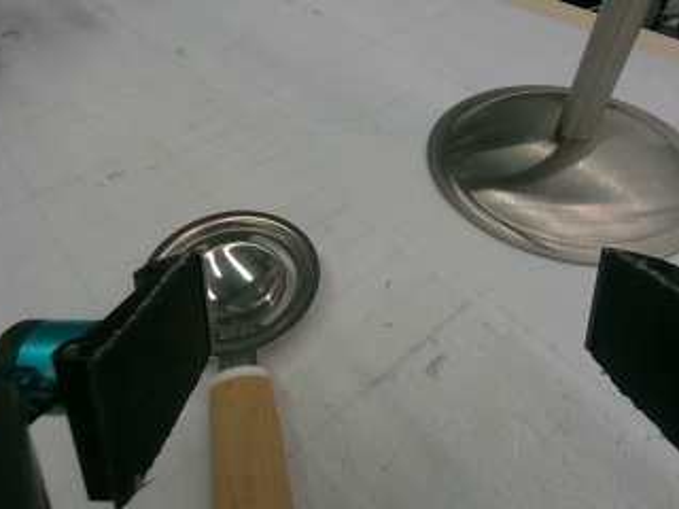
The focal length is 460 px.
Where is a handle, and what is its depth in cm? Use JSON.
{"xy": [251, 482], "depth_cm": 13.1}
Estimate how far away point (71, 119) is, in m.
0.291
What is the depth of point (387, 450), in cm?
15.4
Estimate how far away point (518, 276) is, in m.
0.199
